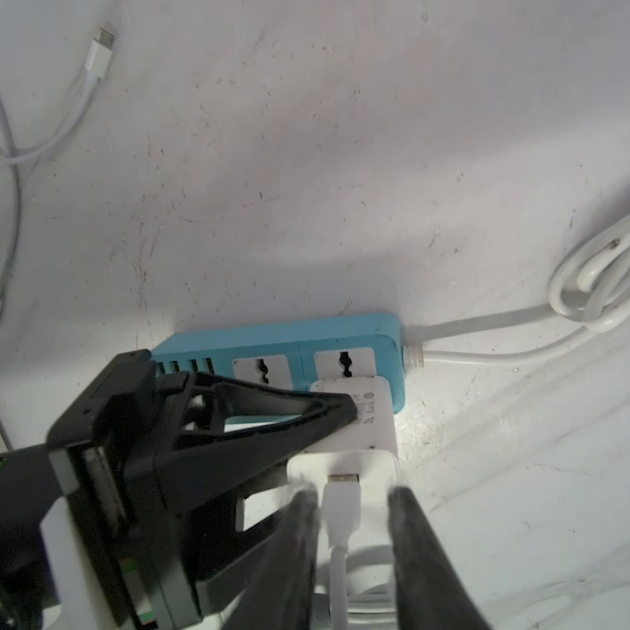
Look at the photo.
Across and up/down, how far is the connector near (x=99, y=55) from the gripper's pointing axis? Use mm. left by 152, up by 120
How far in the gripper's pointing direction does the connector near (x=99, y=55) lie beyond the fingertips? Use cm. 19
